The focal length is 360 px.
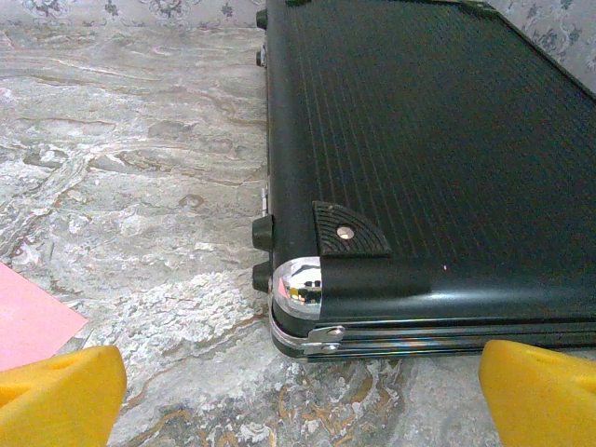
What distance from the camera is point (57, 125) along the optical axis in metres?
0.258

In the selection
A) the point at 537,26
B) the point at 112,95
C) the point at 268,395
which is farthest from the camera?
the point at 537,26

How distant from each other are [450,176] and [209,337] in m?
0.129

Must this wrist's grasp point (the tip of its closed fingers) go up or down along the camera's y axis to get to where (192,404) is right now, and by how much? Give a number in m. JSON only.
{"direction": "down", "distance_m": 0.038}

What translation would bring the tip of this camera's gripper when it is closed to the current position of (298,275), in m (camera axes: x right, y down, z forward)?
(-0.001, -0.019, 0.026)

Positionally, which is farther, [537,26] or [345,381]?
[537,26]

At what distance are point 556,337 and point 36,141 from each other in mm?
319

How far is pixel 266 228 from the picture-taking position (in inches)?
5.50

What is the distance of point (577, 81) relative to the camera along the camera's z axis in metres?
0.233

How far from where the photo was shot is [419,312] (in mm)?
124

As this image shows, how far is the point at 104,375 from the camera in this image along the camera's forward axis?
0.086 metres

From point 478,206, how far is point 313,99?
9.5 centimetres

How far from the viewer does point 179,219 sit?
0.210m

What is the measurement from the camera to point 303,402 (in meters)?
0.150

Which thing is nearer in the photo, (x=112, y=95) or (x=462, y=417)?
(x=462, y=417)

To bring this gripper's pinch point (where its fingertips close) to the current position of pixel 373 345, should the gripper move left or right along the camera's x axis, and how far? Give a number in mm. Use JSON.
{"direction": "right", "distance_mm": 28}

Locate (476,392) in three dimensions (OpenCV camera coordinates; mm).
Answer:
(78, 74, 159)

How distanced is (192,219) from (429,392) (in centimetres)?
15.1

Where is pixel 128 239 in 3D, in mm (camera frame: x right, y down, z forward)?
(-93, 9, 197)

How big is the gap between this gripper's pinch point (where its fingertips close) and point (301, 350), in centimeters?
4.9

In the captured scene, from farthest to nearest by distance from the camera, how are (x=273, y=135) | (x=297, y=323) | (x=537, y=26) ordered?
(x=537, y=26), (x=273, y=135), (x=297, y=323)

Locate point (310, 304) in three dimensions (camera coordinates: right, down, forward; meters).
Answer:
(0.004, 0.027, 0.119)

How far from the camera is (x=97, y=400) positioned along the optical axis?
83 millimetres

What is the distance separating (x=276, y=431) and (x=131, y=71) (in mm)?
310

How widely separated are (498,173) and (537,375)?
11.1 centimetres

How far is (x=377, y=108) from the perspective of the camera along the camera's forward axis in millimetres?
186

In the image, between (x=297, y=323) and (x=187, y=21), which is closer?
(x=297, y=323)
